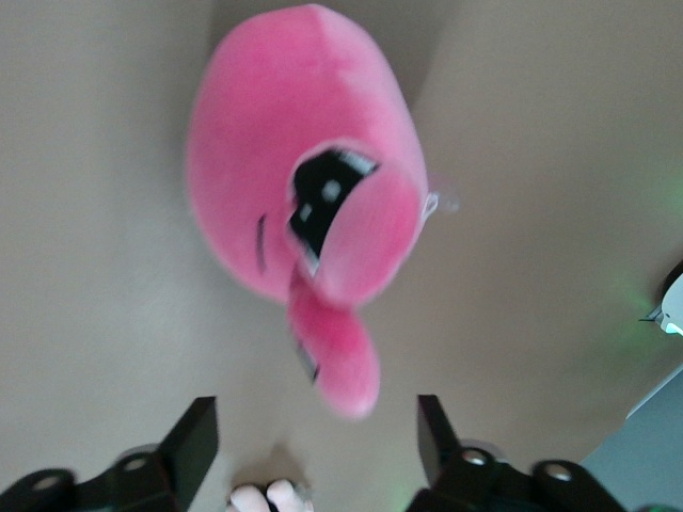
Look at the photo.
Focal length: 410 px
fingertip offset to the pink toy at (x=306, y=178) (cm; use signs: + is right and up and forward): 0, 9, 0
